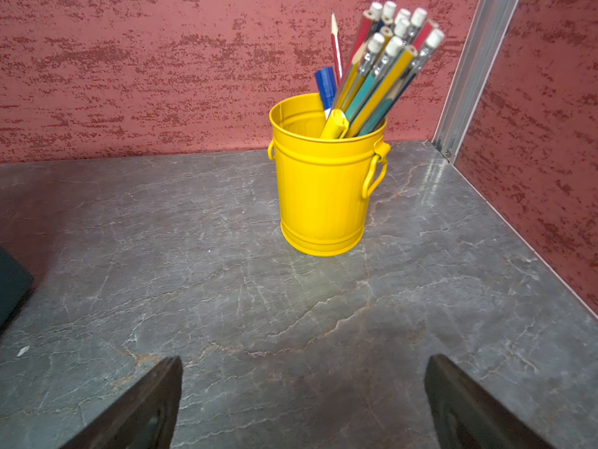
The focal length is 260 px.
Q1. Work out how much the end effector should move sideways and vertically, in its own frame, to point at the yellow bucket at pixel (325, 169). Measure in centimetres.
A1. right 1.8 centimetres and up 3.6 centimetres

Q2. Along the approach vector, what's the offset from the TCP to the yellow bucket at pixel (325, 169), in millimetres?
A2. ~129 millimetres

